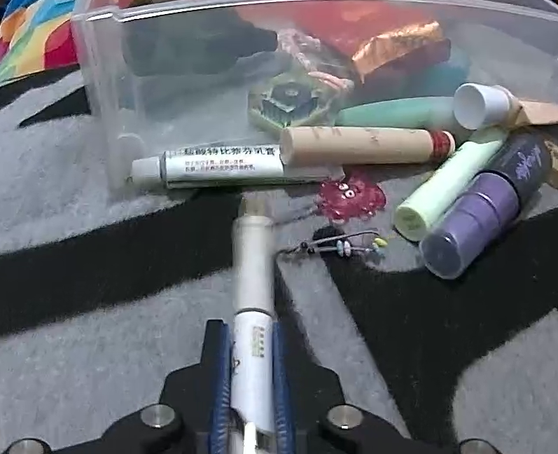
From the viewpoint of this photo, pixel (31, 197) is 16 cm away.
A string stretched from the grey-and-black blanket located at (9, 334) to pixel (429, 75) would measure 20 cm.
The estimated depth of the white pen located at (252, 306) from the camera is 12 cm.
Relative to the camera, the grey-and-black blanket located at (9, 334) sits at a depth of 12 cm.
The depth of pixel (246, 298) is 13 cm.
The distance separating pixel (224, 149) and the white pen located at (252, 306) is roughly 7 cm.
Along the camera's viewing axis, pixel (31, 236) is 15 cm out.
